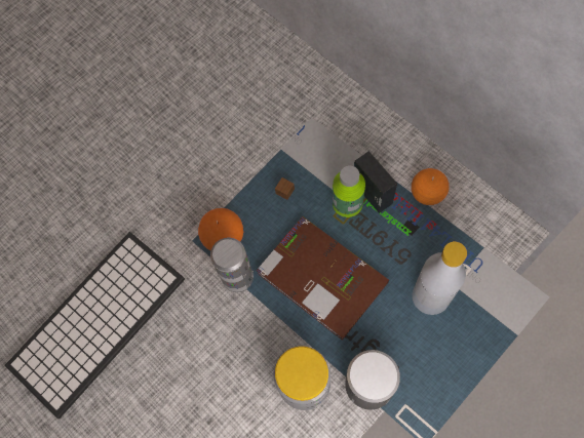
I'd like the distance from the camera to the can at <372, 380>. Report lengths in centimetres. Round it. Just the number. 101
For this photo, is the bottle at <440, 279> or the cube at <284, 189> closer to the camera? bottle
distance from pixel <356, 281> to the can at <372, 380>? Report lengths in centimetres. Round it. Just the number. 19
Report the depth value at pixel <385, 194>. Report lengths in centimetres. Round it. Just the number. 115
